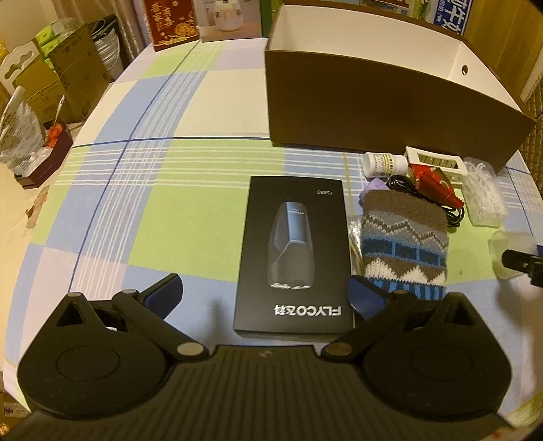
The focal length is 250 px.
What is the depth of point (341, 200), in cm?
19.8
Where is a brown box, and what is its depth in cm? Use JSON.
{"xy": [355, 77], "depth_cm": 19.2}
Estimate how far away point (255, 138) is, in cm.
29.7
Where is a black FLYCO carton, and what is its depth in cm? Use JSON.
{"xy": [295, 265], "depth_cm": 17.0}
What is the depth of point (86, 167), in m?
0.294
